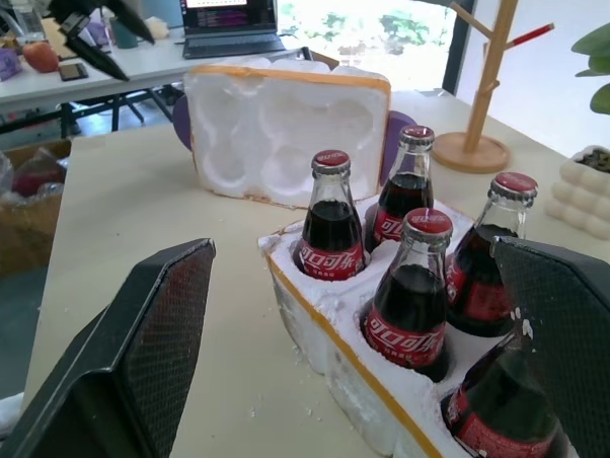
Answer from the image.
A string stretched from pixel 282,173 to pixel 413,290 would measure 323 mm.
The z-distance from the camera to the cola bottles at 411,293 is 245 mm.
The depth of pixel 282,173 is 532 mm.
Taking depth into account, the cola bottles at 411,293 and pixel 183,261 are 191 mm apart.
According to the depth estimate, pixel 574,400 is 71 mm from the camera.
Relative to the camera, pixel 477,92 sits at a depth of 650 mm.
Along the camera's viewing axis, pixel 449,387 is 263 mm out.
